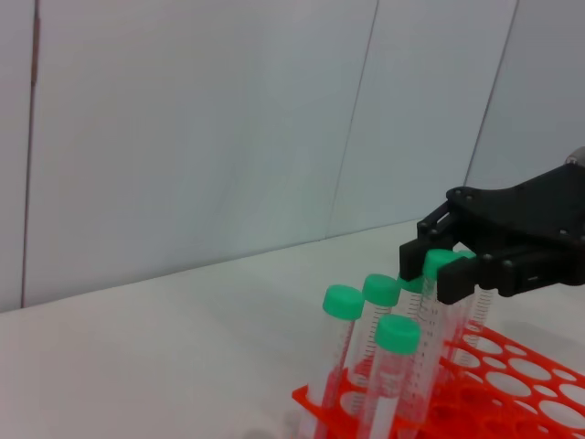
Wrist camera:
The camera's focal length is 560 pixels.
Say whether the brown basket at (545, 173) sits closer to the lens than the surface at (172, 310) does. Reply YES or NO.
I don't see the brown basket anywhere in the frame.
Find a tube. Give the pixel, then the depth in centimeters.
(427, 319), 30.4 centimeters
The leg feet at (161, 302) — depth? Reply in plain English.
I can't answer that: there isn't a leg feet in the photo.
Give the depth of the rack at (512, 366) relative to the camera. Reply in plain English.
Approximately 38.9 centimeters.
